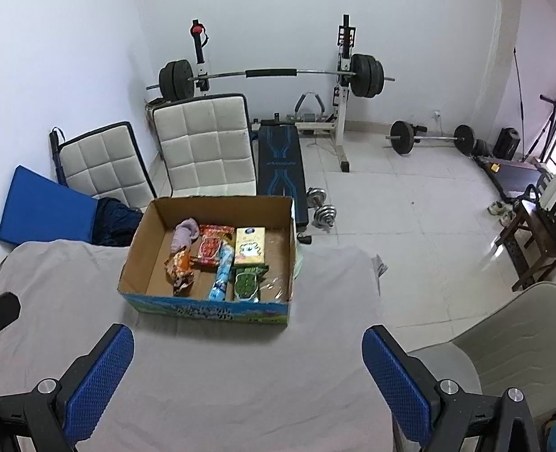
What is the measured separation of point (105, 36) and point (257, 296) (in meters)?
1.595

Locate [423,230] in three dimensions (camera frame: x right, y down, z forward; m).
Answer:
(0.885, 0.014, 1.527)

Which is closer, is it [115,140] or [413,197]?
[115,140]

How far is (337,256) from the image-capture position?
61.5 centimetres

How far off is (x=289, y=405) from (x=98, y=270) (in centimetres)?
53.5

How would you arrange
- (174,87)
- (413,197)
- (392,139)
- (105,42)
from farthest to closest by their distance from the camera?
(392,139), (413,197), (174,87), (105,42)

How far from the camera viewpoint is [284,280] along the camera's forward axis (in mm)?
563

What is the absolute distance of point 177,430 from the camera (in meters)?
0.362

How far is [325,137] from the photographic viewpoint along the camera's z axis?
7.030ft

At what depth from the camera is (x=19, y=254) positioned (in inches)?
22.31

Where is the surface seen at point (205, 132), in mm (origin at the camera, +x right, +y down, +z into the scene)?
(-280, -374, 1030)

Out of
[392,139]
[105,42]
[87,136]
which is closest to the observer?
[87,136]

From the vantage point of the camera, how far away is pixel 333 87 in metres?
1.856

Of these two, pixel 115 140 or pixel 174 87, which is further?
pixel 174 87

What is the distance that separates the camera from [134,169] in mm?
1012

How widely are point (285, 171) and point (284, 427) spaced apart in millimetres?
1403

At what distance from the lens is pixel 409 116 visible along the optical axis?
6.776 feet

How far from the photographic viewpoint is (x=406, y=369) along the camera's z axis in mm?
79

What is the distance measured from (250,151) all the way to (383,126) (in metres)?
1.565

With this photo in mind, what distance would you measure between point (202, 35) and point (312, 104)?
95.1 cm

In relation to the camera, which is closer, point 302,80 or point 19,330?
point 19,330

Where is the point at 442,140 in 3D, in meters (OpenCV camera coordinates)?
(1.549, -0.816, 2.189)

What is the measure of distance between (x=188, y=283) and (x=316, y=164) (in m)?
1.551
